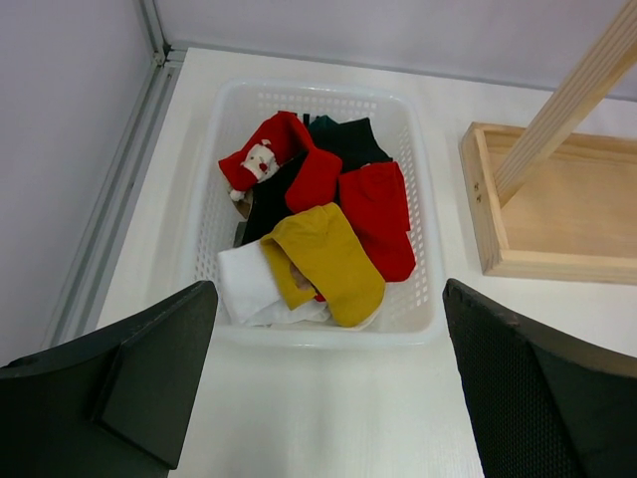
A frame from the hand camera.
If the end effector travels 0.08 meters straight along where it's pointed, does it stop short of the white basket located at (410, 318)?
Yes
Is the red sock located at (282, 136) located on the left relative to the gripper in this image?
Yes
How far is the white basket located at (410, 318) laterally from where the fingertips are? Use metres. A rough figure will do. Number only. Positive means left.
-0.09
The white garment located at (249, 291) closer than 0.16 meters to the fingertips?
No
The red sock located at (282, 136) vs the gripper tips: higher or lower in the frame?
Higher
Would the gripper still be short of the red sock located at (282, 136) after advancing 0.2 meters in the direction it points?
Yes
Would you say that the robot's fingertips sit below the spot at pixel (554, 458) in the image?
No
